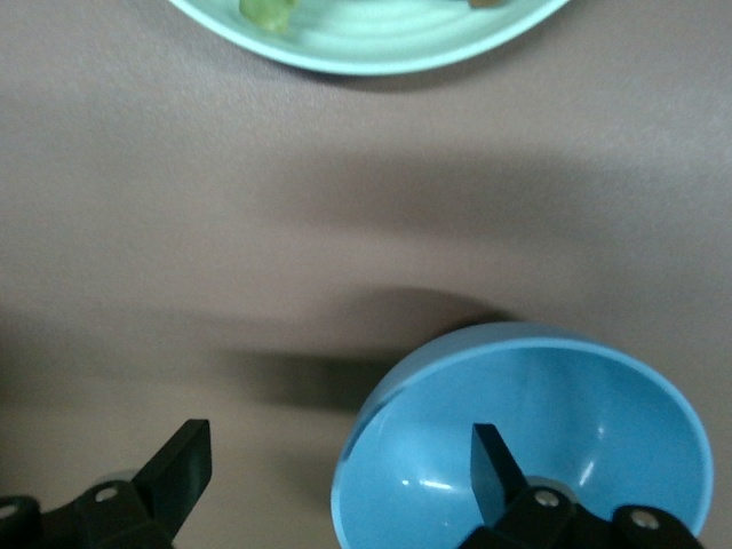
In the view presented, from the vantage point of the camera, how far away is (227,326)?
0.20 metres

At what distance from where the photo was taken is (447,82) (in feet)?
0.55

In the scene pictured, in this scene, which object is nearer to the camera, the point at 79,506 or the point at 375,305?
the point at 79,506

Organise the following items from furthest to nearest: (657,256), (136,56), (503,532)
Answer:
(657,256)
(136,56)
(503,532)

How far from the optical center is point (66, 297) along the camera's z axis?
0.20 metres

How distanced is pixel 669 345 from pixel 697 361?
1.6 centimetres

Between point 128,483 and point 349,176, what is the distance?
126 millimetres

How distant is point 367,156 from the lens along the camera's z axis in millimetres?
176

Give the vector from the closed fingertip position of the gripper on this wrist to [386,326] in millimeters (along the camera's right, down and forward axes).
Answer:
(18, -41, 34)

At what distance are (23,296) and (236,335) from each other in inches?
3.79

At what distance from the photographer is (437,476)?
211mm

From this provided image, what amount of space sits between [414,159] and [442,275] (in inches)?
1.96

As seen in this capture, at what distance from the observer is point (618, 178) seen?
0.581 feet

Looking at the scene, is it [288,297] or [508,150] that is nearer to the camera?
[508,150]

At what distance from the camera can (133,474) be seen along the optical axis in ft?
0.72

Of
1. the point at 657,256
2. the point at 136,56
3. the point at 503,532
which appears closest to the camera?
the point at 503,532

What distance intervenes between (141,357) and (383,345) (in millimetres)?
113

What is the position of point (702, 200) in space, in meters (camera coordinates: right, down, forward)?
(0.136, -0.032, 0.179)

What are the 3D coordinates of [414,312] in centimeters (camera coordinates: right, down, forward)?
(2.0, 1.5, 19.6)

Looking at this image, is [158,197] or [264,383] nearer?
[158,197]

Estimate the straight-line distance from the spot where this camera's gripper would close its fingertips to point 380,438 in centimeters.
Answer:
4.4

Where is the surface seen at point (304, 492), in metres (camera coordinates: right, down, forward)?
(-0.033, 0.110, 0.228)

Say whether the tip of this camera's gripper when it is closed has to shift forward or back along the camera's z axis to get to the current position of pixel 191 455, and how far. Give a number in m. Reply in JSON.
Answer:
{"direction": "back", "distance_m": 0.029}

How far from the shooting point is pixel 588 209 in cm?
18.1

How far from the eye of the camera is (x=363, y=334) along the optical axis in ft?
0.66

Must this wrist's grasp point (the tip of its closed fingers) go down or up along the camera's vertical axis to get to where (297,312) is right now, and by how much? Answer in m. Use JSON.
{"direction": "up", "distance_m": 0.047}

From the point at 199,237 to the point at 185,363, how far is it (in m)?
0.06
